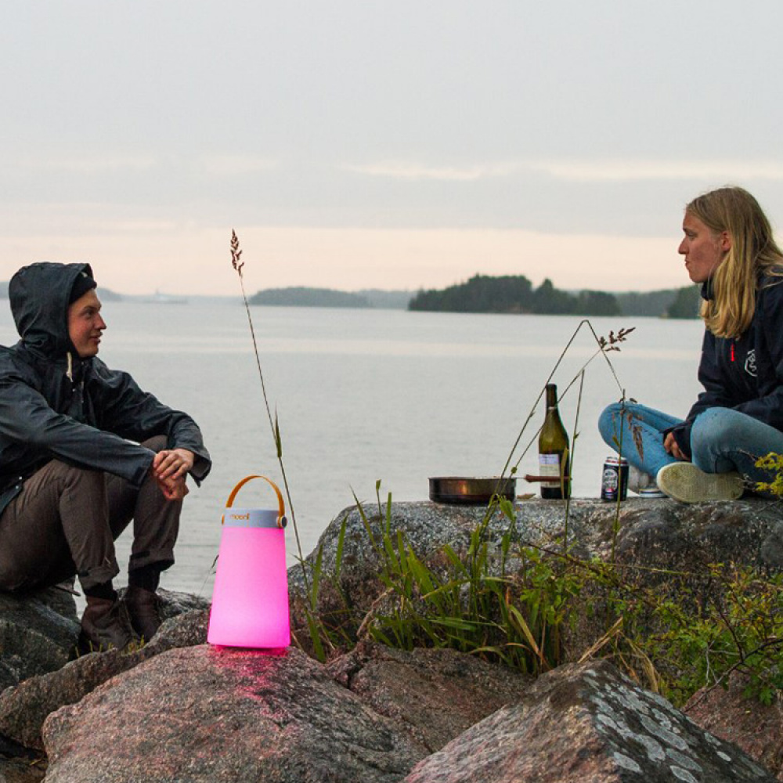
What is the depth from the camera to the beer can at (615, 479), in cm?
543.0
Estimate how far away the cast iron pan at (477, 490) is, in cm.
512.9
